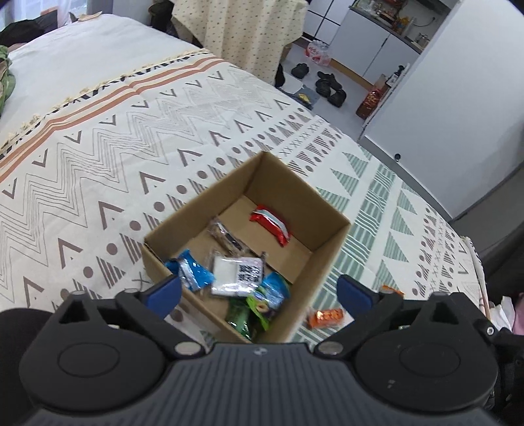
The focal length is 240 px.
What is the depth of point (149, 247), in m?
0.218
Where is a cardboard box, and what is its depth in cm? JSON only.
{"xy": [319, 229], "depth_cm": 33.6}
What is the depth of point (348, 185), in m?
0.508
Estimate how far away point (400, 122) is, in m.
1.273
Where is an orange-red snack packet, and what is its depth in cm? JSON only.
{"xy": [330, 317], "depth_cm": 30.6}
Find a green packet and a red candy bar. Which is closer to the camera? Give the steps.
Green packet: at (264, 302), depth: about 25.1 cm
Red candy bar: at (262, 215), depth: about 35.8 cm
Comparison: 25.1 < 35.8
Closer: green packet
